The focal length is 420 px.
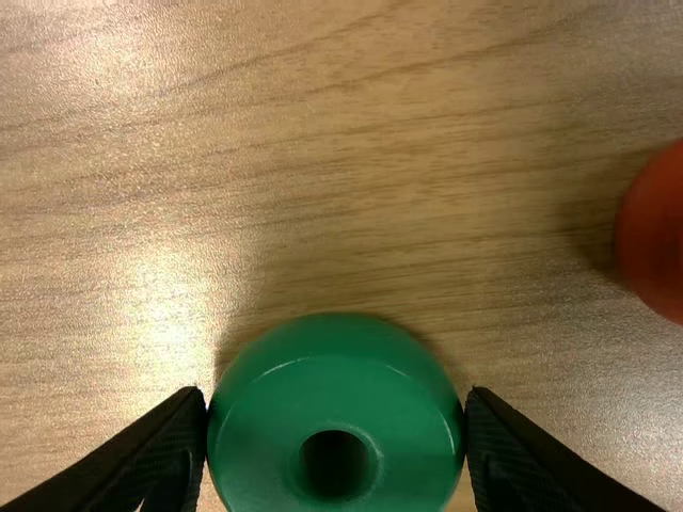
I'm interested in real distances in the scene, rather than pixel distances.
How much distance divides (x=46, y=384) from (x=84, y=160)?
58 mm

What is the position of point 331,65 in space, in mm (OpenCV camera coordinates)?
(-1, -41, 87)

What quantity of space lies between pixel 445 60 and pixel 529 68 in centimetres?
1.8

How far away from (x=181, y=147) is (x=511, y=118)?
0.07m

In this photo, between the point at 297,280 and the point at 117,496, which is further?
the point at 297,280

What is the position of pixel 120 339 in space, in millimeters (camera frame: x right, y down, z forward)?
(-53, 20, 101)

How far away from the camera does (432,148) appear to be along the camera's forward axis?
0.09 metres

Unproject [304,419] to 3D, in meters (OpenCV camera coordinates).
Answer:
(-0.006, 0.033, 0.084)

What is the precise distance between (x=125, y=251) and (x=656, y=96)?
122 mm

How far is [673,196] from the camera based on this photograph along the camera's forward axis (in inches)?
3.01

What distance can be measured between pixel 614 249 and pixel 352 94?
0.226ft

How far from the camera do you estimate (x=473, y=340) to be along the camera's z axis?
10.0 centimetres

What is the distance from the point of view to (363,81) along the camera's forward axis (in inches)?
3.46

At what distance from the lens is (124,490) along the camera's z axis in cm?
7.0

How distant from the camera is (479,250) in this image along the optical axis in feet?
0.31

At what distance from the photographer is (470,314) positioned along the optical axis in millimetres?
98

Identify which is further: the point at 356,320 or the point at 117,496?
the point at 356,320

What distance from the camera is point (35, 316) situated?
3.95 inches

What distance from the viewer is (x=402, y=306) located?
0.321 feet

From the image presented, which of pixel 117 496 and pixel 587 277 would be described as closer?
pixel 117 496

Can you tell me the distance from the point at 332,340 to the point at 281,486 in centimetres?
3.3
